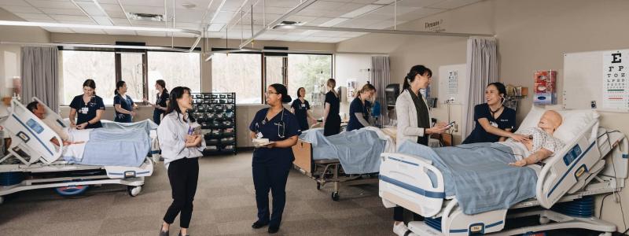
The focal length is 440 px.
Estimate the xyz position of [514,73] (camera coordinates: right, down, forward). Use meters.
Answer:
(2.45, -0.54, 5.37)

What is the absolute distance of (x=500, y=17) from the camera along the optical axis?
219 inches

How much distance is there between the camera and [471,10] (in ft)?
19.9

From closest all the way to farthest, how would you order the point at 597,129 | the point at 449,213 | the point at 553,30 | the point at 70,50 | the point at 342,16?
the point at 449,213 → the point at 597,129 → the point at 553,30 → the point at 342,16 → the point at 70,50

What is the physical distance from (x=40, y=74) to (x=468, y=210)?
21.4 ft

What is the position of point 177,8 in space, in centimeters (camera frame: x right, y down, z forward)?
(-198, -158, 632)

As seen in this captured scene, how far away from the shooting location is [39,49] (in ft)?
22.0

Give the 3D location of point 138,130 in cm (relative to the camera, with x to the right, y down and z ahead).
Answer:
(-226, 16, 565)

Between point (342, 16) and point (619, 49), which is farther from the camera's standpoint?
point (342, 16)

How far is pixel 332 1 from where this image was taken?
591 centimetres

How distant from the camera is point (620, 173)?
4.06 metres

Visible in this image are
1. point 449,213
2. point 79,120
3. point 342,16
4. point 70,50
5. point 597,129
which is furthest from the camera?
point 70,50

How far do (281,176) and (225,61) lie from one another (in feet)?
22.2

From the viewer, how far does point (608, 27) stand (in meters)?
4.22

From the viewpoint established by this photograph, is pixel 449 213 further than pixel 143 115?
No

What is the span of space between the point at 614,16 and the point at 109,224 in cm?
528

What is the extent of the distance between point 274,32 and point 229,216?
5.20 metres

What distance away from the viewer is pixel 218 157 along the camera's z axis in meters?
8.98

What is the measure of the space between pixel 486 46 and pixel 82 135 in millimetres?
5045

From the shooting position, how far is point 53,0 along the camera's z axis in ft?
19.2

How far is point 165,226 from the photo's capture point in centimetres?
370

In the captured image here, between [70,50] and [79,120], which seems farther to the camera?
[70,50]

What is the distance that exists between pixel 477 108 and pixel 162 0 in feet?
13.8
